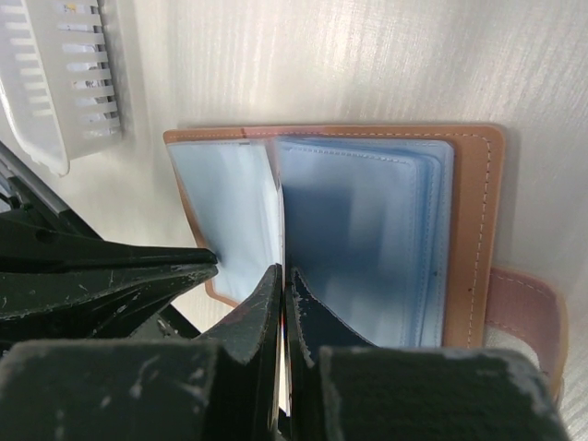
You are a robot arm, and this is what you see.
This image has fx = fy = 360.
The point at [424, 65] lies at roughly 103 millimeters from the camera.
The point at [282, 102] lies at roughly 142 millimeters from the camera.
The point at [459, 326] lies at roughly 122 millimeters from the camera.
The point at [452, 375] lies at roughly 32 millimeters from the camera.
The point at [450, 411] lies at roughly 30 millimeters from the camera.
